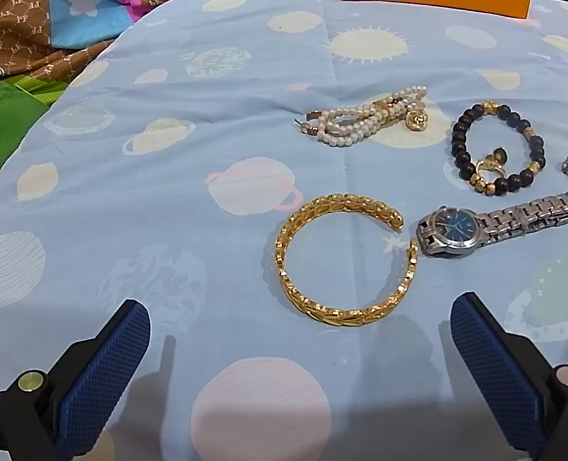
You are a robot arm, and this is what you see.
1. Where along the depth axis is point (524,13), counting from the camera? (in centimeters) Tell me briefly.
Looking through the camera, point (524,13) is about 28.5 cm away.
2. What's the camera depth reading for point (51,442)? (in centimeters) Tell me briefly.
Point (51,442) lies at roughly 5.4 cm from the camera.
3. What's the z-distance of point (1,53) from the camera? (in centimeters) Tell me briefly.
Measured from the camera, point (1,53) is 40.5 cm away.
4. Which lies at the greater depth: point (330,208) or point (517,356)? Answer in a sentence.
Of point (330,208) and point (517,356), the more remote from the camera is point (330,208).
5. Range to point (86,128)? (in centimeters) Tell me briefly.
The picture puts point (86,128) at a depth of 23.8 cm.
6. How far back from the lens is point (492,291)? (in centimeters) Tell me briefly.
The camera is separated from point (492,291) by 13.2 cm.
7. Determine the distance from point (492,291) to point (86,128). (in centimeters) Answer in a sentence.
The vector from point (492,291) to point (86,128) has a length of 26.5 cm.
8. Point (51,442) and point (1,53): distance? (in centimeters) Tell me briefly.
The estimated distance from point (1,53) to point (51,442) is 59.7 cm.
